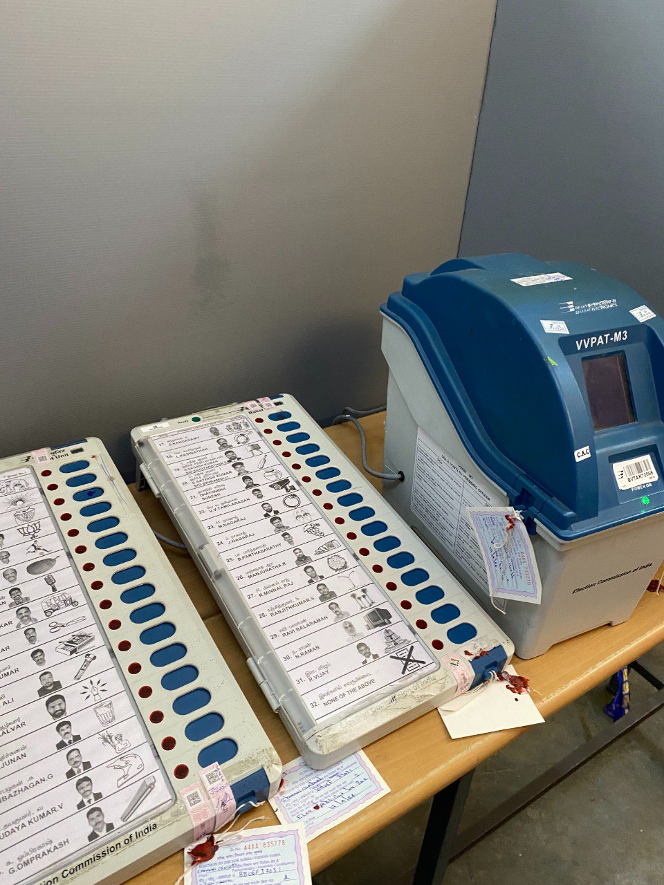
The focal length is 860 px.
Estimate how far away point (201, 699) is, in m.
0.798
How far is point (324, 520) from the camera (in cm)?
97.4
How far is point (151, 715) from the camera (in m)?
0.778
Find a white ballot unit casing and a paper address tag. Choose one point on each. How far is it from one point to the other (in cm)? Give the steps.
White ballot unit casing: at (317, 574), depth ≈ 90.7 cm
Paper address tag: at (492, 711), depth ≈ 85.0 cm
Gap in the image plane ≈ 21.6 cm
Depth gap = 90.7 − 85.0 = 5.7 cm
Distance = √(gap in the image plane² + depth gap²) = √(21.6² + 5.7²) = 22.3 cm
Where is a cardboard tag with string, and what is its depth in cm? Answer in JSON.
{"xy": [506, 555], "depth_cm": 87.4}
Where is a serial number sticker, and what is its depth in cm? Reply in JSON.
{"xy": [540, 278], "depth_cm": 88.6}
